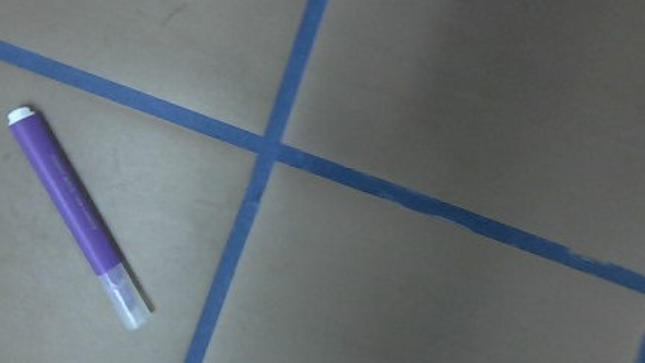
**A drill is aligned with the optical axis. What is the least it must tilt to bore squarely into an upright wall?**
80 deg.

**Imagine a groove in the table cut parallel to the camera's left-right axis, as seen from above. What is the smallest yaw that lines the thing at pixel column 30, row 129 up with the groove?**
63 deg.

